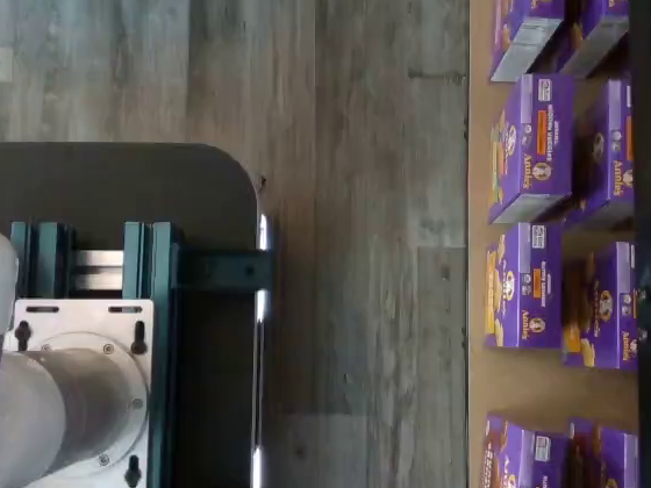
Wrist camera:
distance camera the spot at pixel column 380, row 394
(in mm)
990 mm
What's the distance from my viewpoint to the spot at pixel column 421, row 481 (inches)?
38.1 in
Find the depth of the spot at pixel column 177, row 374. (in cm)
68.2 cm
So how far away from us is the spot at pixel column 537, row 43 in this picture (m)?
0.861 m
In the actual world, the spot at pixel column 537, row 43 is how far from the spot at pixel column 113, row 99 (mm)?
615 mm
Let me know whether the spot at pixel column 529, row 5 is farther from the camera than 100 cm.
Nope
